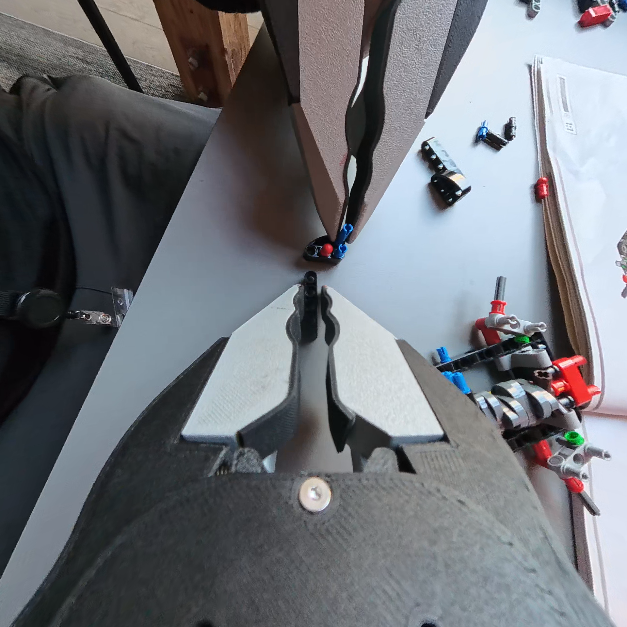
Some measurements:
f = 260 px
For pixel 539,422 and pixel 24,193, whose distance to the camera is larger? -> It's pixel 24,193.
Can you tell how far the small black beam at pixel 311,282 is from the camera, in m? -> About 0.149 m from the camera.
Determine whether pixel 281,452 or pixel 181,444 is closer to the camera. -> Should be pixel 181,444.
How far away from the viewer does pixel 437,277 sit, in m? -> Close to 0.166 m.
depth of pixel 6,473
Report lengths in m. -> The depth is 0.205 m.
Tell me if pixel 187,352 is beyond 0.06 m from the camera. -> yes
